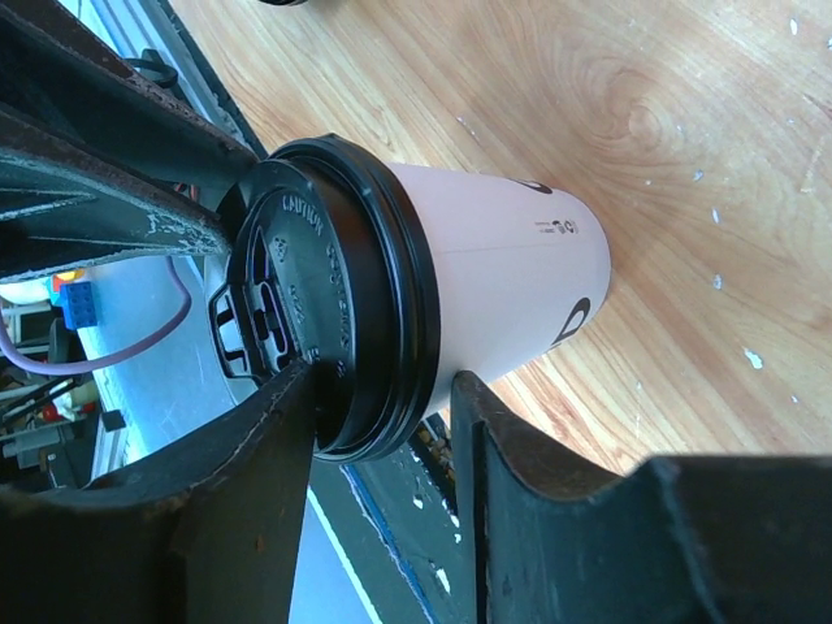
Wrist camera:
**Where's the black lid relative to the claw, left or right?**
Left.

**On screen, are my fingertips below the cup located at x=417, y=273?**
Yes.

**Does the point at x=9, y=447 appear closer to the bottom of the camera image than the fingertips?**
Yes.

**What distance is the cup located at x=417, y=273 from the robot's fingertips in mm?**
38 millimeters.

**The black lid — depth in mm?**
126 millimeters.

